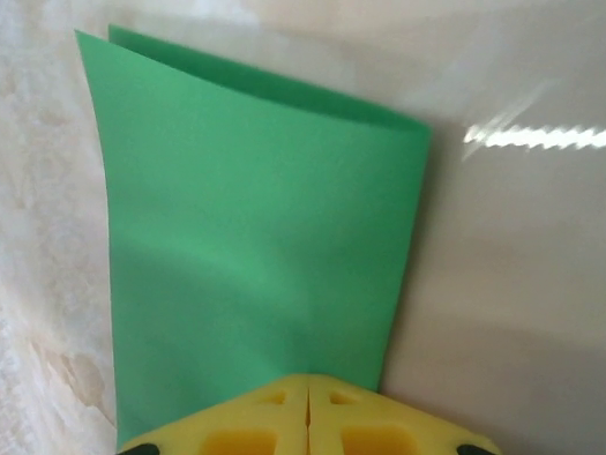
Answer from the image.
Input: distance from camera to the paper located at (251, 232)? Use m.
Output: Roughly 0.092 metres from the viewpoint.
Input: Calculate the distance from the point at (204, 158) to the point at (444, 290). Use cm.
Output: approx 5.5 centimetres
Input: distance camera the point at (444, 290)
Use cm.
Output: Depth: 6.9 centimetres.
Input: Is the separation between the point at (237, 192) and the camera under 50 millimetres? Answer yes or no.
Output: No.
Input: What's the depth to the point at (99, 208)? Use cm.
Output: Close to 13.8 centimetres.
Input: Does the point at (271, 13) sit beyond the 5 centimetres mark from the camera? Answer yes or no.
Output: Yes.
